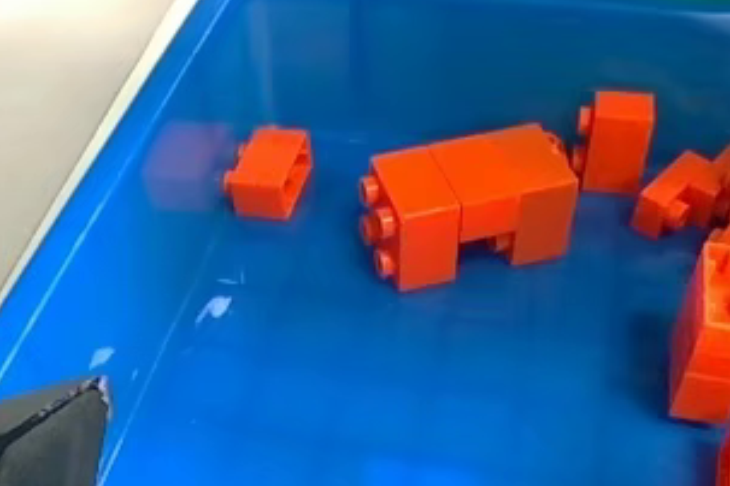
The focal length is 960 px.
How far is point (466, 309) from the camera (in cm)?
28.0
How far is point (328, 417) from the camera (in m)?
0.26
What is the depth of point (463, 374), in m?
0.26
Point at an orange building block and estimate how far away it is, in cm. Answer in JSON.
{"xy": [266, 181], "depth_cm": 29.8}
